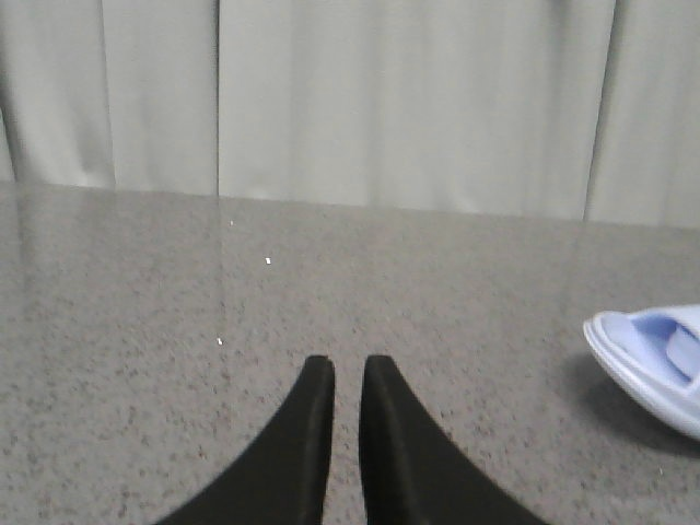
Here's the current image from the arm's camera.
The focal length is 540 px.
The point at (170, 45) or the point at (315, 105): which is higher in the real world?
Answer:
the point at (170, 45)
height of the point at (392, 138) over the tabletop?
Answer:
8.2 cm
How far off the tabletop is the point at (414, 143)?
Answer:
7.7 cm
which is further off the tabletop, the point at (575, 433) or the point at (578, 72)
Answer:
the point at (578, 72)
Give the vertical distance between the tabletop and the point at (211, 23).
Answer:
19.1 cm
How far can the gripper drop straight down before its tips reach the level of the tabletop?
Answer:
10.4 cm
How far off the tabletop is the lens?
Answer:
17.4 cm
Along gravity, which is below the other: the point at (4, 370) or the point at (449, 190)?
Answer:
the point at (4, 370)
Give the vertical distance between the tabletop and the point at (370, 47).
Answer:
17.8 cm
